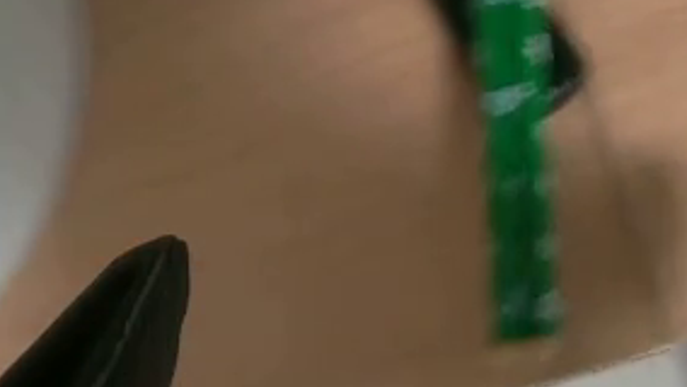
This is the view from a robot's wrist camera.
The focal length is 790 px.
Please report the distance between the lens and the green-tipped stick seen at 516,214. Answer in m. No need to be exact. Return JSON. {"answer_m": 0.16}
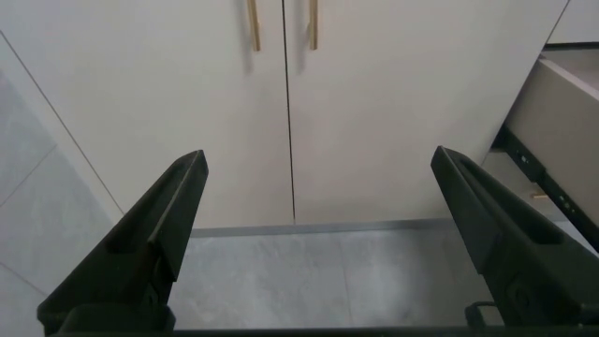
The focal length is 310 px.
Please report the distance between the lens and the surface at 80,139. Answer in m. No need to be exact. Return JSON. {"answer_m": 0.54}
